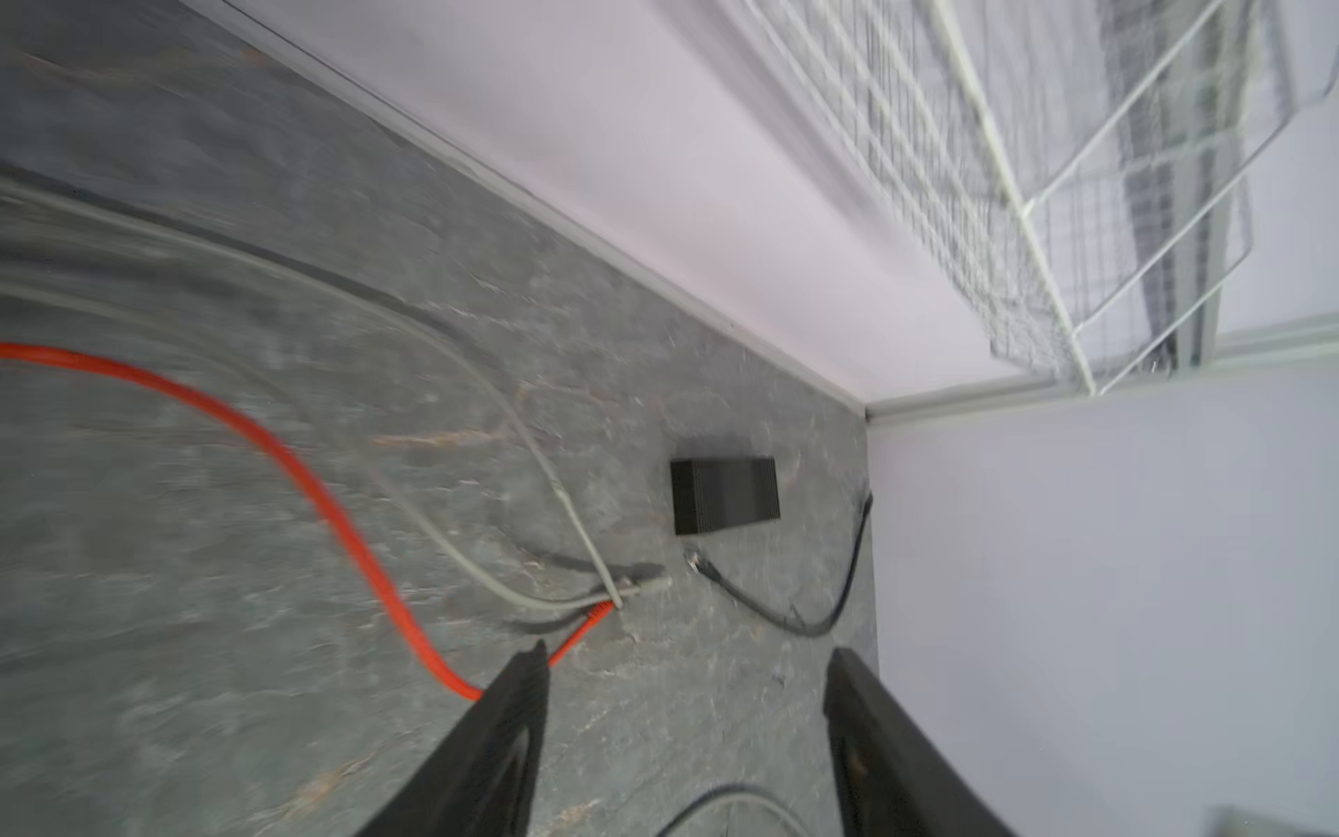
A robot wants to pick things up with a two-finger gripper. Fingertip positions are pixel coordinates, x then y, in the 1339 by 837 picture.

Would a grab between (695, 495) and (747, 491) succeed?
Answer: No

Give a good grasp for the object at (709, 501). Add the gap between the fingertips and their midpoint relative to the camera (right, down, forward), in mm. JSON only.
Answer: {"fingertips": [[718, 450], [727, 537]], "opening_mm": 84, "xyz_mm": [47, 79, 491]}

